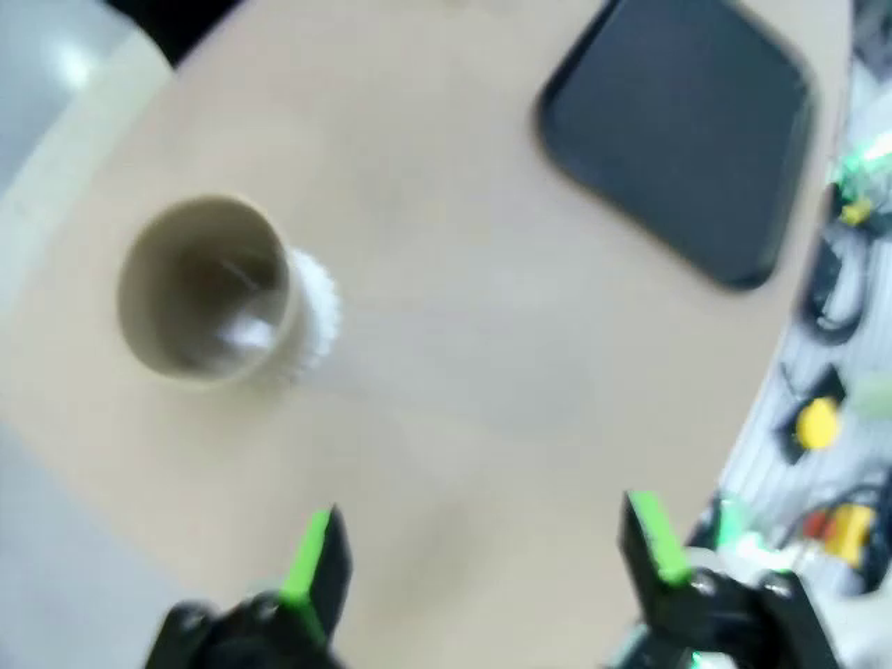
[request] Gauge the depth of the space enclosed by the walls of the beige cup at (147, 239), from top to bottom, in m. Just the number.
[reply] 0.155
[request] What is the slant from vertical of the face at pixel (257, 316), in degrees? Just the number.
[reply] 83
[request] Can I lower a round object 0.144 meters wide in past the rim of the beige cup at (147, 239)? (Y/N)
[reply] N
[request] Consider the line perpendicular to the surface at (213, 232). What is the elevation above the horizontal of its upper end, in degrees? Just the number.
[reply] 1
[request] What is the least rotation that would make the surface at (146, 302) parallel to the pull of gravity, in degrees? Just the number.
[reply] 3
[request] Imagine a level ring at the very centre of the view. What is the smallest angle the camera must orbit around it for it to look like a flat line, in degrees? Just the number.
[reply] 80
